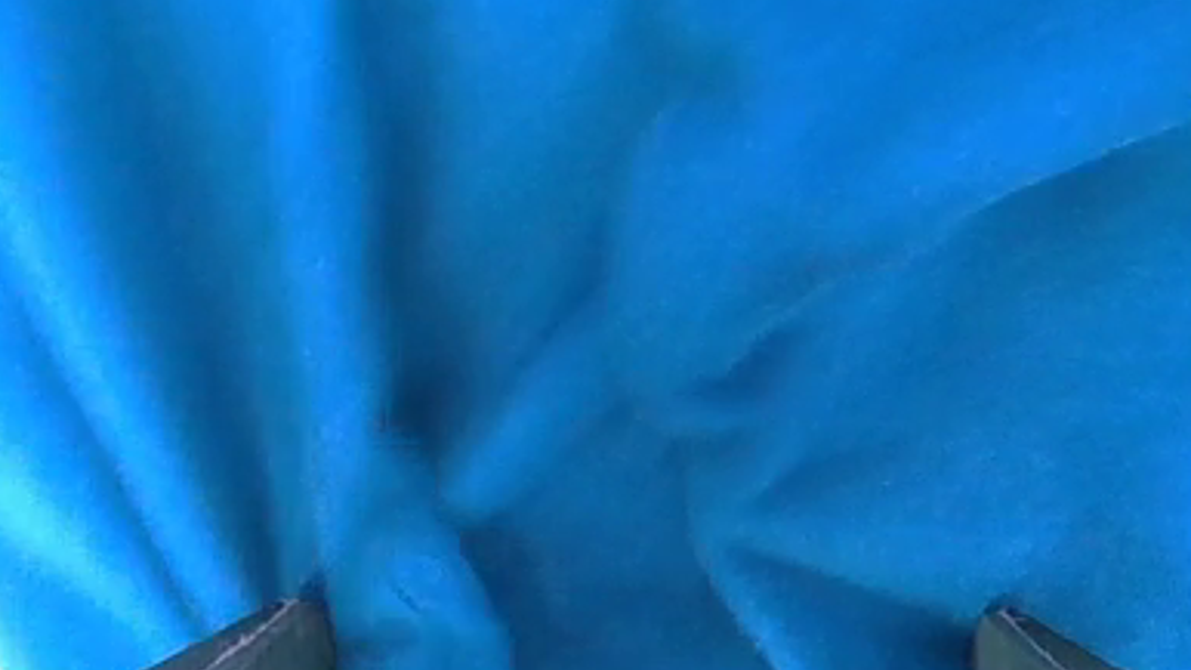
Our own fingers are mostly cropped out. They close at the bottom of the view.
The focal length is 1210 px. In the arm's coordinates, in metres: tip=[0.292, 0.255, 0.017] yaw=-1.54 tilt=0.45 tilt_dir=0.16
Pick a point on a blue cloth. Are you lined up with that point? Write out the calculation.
Blue cloth: at (689, 223)
Where the gripper would land: (639, 638)
Gap right in the picture ~ 0.007 m
Gap up in the picture ~ 0.053 m
Picture right, in the arm's axes = (cos(yaw), sin(yaw)) = (cos(-1.54), sin(-1.54)) = (0.031, -1.000)
Picture up, in the arm's axes = (-sin(yaw), cos(yaw)) = (1.000, 0.031)
Move = gap right * picture right + gap up * picture up = 0.007 * (0.031, -1.000) + 0.053 * (1.000, 0.031) = (0.053, -0.005) m
Target = tip + move = (0.292, 0.255) + (0.053, -0.005) = (0.345, 0.250) m
Length of the move = sqrt(0.053**2 + (-0.005)**2) = 0.053 m
Lined up (within 0.02 m)? 0.053 >= 0.02, so no
